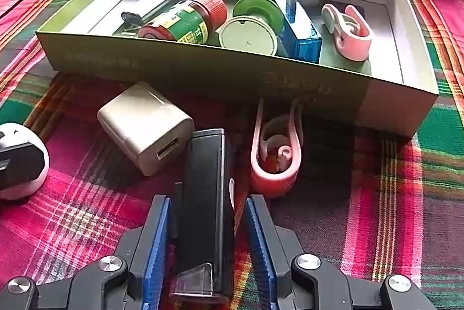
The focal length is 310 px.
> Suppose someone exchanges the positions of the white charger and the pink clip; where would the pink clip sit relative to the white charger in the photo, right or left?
left
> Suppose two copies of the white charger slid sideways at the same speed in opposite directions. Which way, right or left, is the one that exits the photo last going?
right
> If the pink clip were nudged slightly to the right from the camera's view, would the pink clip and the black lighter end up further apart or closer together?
further apart
